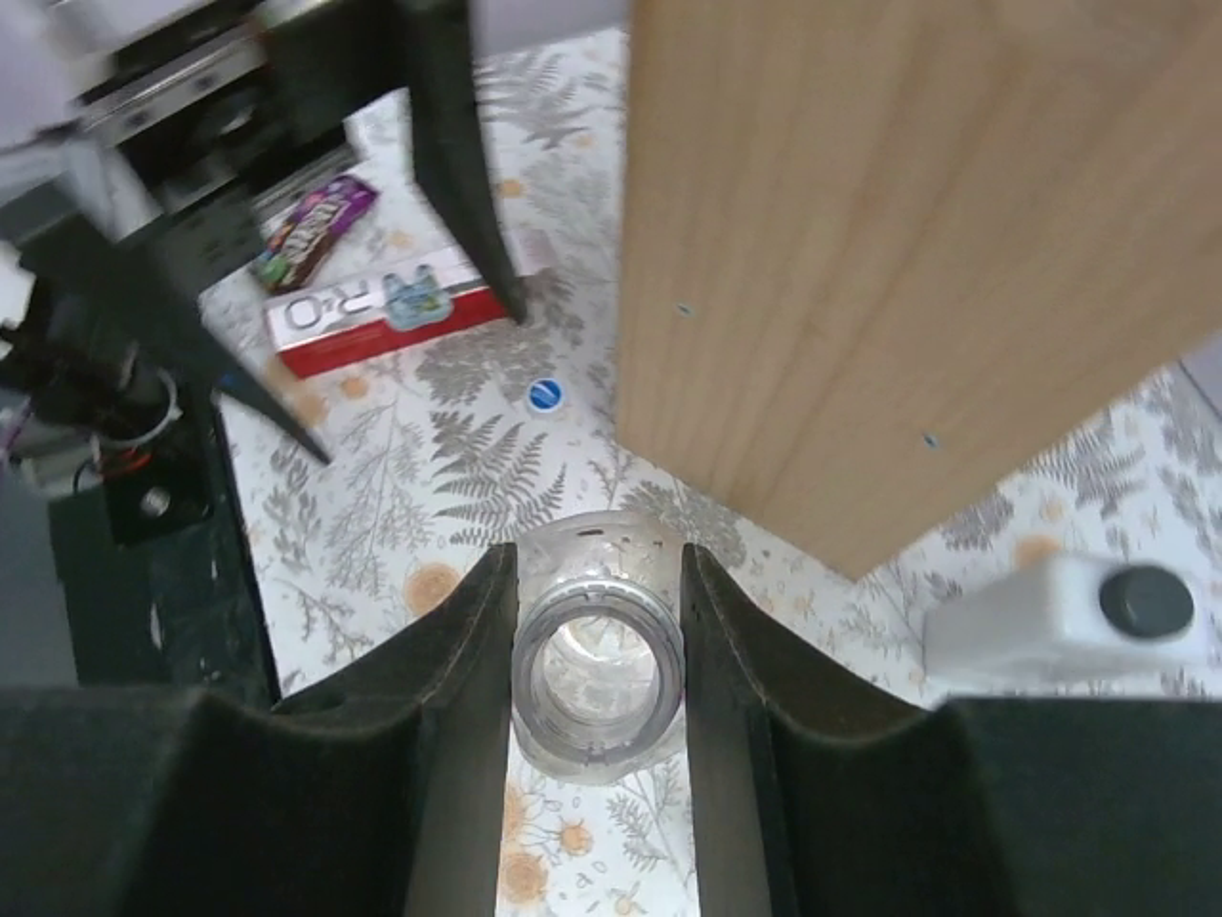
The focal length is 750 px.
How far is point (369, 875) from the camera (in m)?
0.062
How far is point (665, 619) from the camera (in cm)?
13.7
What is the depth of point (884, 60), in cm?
20.0
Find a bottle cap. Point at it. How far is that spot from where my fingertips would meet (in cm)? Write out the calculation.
Where the fingertips would meet: at (604, 563), depth ~ 14.9 cm
Bottle cap: at (1142, 600), depth ~ 34.0 cm
Ahead = object depth - fingertip depth = 34.0 - 14.9 = 19.1 cm
Right of the fingertips ~ 24.5 cm
Down from the fingertips ~ 4.2 cm
Straight-line distance = sqrt(ahead**2 + right**2 + down**2) = sqrt(19.1**2 + 24.5**2 + 4.2**2) = 31.3 cm
